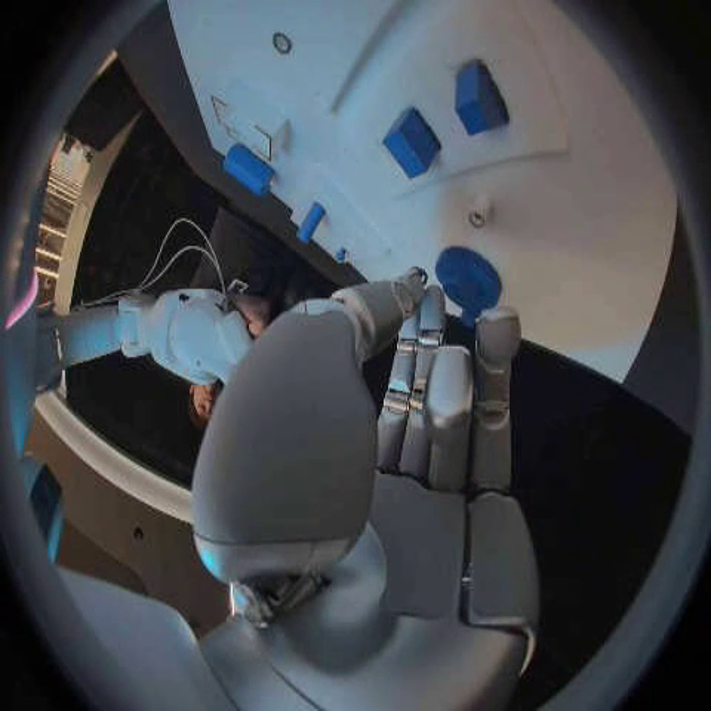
1. How far does the spot at (419, 228) lie from the point of view of this shot? Use millimeters.
Approximately 137 mm
2. Tell me which of the spot at (366, 268) and the spot at (357, 206) sits nearer to the lens.
The spot at (357, 206)
3. Could you estimate how far the spot at (513, 191) is from the camera? Use millimeters.
Approximately 65 mm
4. How far away from the viewer does the spot at (436, 175) sit? Use millimeters.
Approximately 85 mm
5. How far does the spot at (345, 242) lie from the point of view of this shot? Use millimeters.
Approximately 239 mm
6. Distance of the spot at (304, 203) from the lens? Use millimeters.
Approximately 216 mm
7. how far away is the spot at (366, 268) from the spot at (357, 206)
Use millimeters.
Approximately 118 mm
